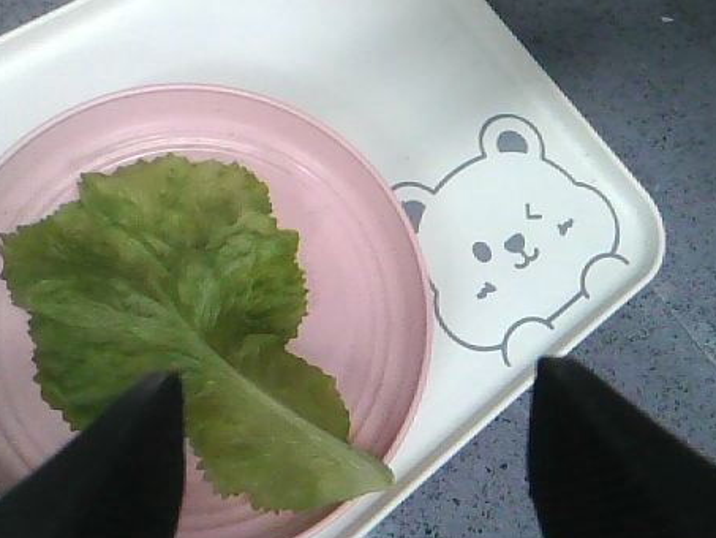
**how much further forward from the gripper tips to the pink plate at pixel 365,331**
20.9 centimetres

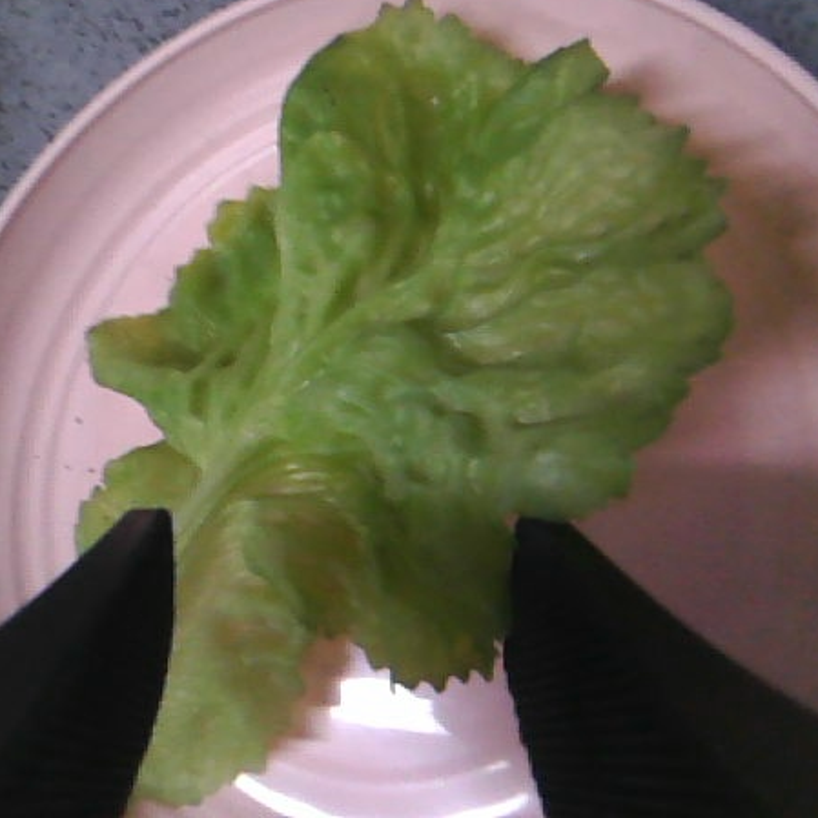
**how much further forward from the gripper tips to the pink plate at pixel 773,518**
2.7 centimetres

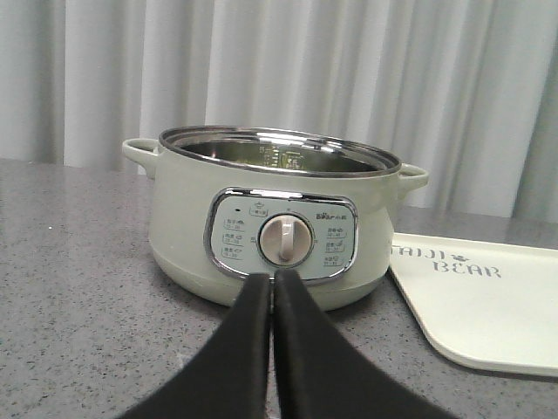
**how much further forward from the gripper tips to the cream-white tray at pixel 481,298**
26.5 centimetres

